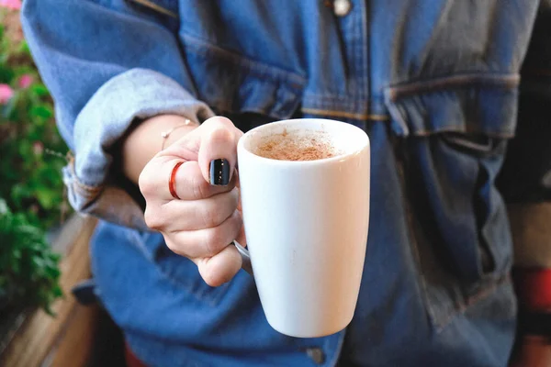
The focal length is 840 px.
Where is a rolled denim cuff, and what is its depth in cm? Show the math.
Position in the image: (109, 129)
Edges: (80, 212), (157, 72)
Span in the image = √((157 - 80)² + (212 - 72)²) = 160 px
Actual span ≈ 11.7 cm
Depth = focal length × actual span / span in the image = 840 × 11.7 / 160 = 61.4 cm
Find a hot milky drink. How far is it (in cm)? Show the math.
Position in the image: (296, 147)
Edges: (256, 147), (339, 152)
Span in the image = √((339 - 256)² + (152 - 147)²) = 83 px
Actual span ≈ 5.1 cm
Depth = focal length × actual span / span in the image = 840 × 5.1 / 83 = 51.6 cm
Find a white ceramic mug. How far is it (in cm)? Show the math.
Position in the image: (307, 227)
Edges: (305, 118), (309, 337)
Span in the image = √((309 - 305)² + (337 - 118)²) = 219 px
Actual span ≈ 13.2 cm
Depth = focal length × actual span / span in the image = 840 × 13.2 / 219 = 50.6 cm
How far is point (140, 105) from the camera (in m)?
0.596
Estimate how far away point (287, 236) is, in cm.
50.1
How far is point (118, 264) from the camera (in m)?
0.833
